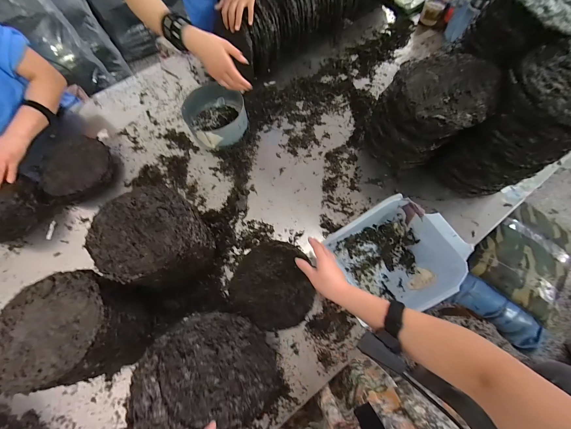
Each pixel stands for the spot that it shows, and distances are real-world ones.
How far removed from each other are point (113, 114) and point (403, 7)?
121.6 cm

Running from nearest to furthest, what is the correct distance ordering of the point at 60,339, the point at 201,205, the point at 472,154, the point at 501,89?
the point at 60,339
the point at 501,89
the point at 472,154
the point at 201,205

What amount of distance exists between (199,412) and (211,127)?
73.2 centimetres

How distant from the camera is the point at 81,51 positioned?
1.185 m

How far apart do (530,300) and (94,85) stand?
204.0 cm

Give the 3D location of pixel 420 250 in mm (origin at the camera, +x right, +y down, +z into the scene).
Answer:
(335, 89, 600)

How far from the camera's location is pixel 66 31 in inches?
44.39

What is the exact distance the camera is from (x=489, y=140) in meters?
0.552

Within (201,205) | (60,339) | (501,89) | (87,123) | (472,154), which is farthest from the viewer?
(87,123)

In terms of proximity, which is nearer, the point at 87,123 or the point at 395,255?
the point at 395,255

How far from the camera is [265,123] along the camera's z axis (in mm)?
819

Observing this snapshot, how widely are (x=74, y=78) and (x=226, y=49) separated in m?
1.141

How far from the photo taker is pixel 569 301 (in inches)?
48.00

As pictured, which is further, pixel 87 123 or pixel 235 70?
pixel 87 123

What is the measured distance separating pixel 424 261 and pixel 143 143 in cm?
90.9

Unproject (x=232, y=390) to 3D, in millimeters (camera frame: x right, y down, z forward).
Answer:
(-85, 281, 389)

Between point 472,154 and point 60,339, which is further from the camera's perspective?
point 472,154

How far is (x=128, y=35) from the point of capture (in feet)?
5.762

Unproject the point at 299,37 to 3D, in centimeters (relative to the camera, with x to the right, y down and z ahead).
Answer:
(4.8, -60.9, 83.5)

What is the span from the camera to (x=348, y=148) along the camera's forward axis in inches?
30.62

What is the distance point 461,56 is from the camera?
568 mm

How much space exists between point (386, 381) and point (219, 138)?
0.761 metres

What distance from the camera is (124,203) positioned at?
1.677ft
